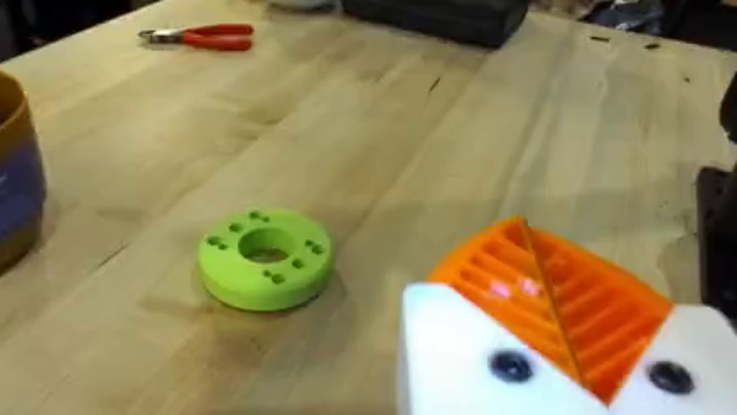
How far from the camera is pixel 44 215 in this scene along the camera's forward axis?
45.3 cm

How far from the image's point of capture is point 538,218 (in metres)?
0.494

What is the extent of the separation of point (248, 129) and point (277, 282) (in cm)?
23.3

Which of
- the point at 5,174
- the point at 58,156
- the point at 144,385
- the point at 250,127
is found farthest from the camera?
the point at 250,127

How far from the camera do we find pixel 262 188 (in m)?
0.501

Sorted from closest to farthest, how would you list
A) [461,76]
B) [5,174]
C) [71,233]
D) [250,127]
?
[5,174] < [71,233] < [250,127] < [461,76]

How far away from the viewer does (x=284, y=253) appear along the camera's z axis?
1.404ft

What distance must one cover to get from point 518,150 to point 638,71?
0.299m

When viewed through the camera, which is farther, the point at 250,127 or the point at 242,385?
the point at 250,127

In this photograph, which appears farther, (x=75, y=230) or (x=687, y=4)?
(x=687, y=4)

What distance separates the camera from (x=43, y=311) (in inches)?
14.77

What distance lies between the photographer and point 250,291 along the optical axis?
37.6 cm

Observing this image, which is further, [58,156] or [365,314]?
[58,156]

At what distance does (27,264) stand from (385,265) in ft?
0.784

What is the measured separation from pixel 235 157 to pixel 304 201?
0.088 m

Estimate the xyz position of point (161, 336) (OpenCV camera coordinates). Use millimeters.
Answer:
(-123, 77, 366)

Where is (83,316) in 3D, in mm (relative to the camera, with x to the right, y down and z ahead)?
(-173, 66, 375)

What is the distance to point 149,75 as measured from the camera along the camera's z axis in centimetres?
66.1

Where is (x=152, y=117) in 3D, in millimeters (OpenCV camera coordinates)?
(-204, -85, 584)

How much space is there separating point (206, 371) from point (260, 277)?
66mm

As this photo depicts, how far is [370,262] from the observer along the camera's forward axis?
1.429 feet

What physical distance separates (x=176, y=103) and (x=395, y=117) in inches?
8.58

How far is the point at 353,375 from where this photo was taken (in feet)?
1.155
